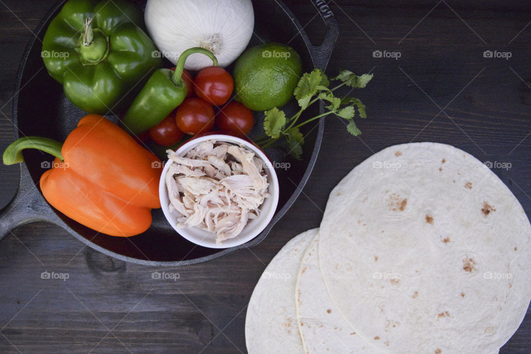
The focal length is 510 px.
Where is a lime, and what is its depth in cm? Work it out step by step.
Pixel: (266, 76)
Opposite edges: (239, 102), (293, 49)
Size in the image = √((293 − 239)² + (102 − 49)²) = 76 px
Physical size ≈ 6.2 cm
Depth = focal length × physical size ÷ size in the image = 510 × 6.2 ÷ 76 = 41.6 cm
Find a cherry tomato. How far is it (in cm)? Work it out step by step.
Pixel: (213, 85)
Opposite edges: (195, 77), (231, 93)
Size in the image = √((231 − 195)² + (93 − 77)²) = 39 px
Physical size ≈ 3.2 cm
Depth = focal length × physical size ÷ size in the image = 510 × 3.2 ÷ 39 = 41.8 cm
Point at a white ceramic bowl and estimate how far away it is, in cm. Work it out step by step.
Pixel: (250, 225)
Opposite edges: (164, 212), (277, 187)
Size in the image = √((277 − 164)² + (212 − 187)²) = 116 px
Physical size ≈ 8.8 cm
Depth = focal length × physical size ÷ size in the image = 510 × 8.8 ÷ 116 = 38.7 cm
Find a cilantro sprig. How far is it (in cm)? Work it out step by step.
Pixel: (305, 99)
Opposite edges: (256, 142), (371, 74)
Size in the image = √((371 − 256)² + (142 − 74)²) = 134 px
Physical size ≈ 11.1 cm
Depth = focal length × physical size ÷ size in the image = 510 × 11.1 ÷ 134 = 42.2 cm
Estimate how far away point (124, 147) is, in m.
0.399
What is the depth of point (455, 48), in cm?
50.1
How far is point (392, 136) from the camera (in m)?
0.492
